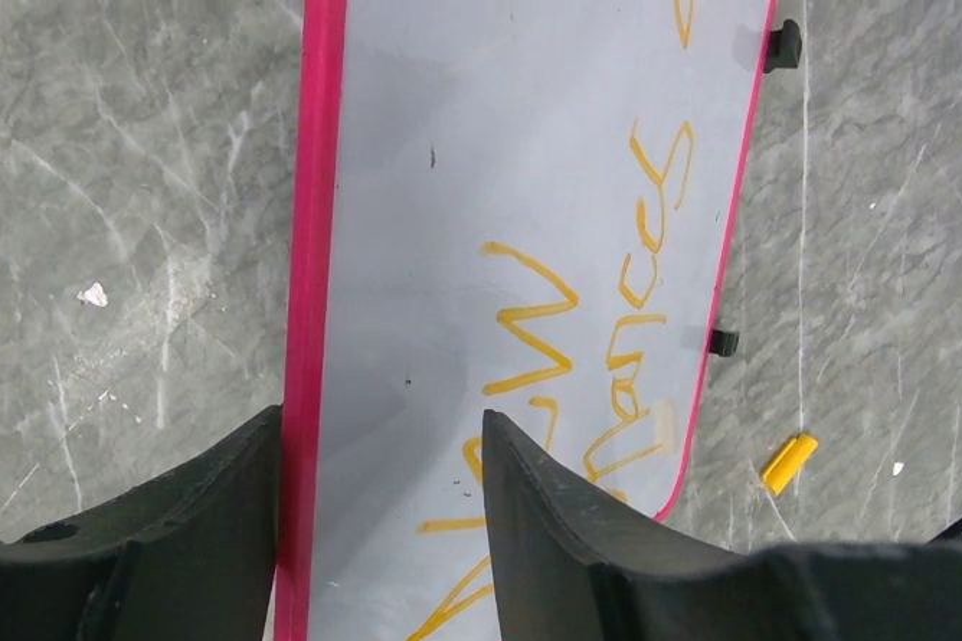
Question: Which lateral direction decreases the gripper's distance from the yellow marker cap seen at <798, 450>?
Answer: right

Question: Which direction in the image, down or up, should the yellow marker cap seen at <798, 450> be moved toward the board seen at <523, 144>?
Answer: up

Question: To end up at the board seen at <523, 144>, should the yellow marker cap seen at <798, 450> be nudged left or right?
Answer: left

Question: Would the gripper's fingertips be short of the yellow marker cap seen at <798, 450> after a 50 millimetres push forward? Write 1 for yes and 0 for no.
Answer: 1

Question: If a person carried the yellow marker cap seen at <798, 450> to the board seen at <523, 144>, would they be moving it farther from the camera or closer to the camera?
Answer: closer

